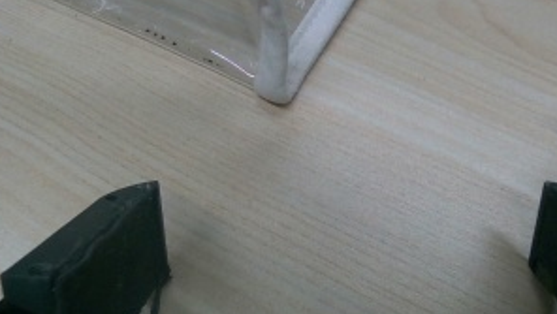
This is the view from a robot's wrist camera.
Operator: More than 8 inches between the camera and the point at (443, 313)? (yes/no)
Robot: No.
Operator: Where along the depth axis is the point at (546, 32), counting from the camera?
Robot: 5.1 inches.
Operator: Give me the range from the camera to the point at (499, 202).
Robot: 4.0 inches.
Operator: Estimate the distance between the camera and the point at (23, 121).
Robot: 5.0 inches.
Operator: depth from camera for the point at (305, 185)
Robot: 4.3 inches.
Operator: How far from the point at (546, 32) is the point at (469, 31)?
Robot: 1.0 inches.
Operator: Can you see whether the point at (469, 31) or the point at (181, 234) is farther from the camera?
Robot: The point at (469, 31).
